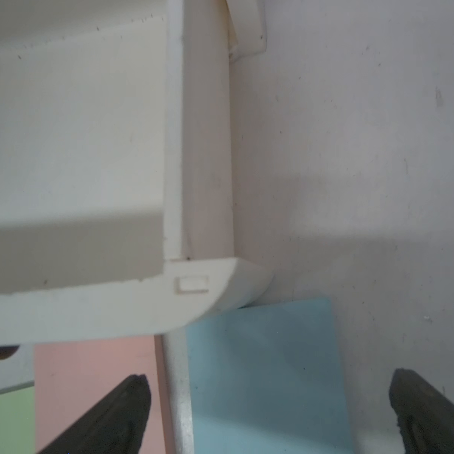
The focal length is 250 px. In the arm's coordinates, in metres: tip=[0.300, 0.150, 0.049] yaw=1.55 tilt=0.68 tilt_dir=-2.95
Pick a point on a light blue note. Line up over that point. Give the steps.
Light blue note: at (264, 353)
Going straight down, the gripper lands at: (269, 358)
Error right in the image ≈ -0.003 m
Error up in the image ≈ 0.002 m
Image right, in the arm's axes = (cos(yaw), sin(yaw)) = (cos(1.55), sin(1.55)) = (0.021, 1.000)
Image up, in the arm's axes = (-sin(yaw), cos(yaw)) = (-1.000, 0.021)
Move = error right · image right + error up · image up = -0.003 · (0.021, 1.000) + 0.002 · (-1.000, 0.021) = (-0.002, -0.003) m
Target = tip + move = (0.300, 0.150) + (-0.002, -0.003) = (0.298, 0.147) m
Length of the move = √((-0.002)² + (-0.003)²) = 0.004 m
Lined up before the move (within 0.02 m)? 0.004 < 0.02, so yes
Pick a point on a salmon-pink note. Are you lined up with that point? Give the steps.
Salmon-pink note: at (95, 377)
Going straight down, the gripper lands at: (269, 358)
Error right in the image ≈ -0.098 m
Error up in the image ≈ -0.014 m
Image right, in the arm's axes = (cos(yaw), sin(yaw)) = (cos(1.55), sin(1.55)) = (0.021, 1.000)
Image up, in the arm's axes = (-sin(yaw), cos(yaw)) = (-1.000, 0.021)
Move = error right · image right + error up · image up = -0.098 · (0.021, 1.000) + (-0.014) · (-1.000, 0.021) = (0.012, -0.098) m
Target = tip + move = (0.300, 0.150) + (0.012, -0.098) = (0.312, 0.052) m
Length of the move = √(0.012² + (-0.098)²) = 0.099 m
Lined up (within 0.02 m)? 0.099 ≥ 0.02, so no
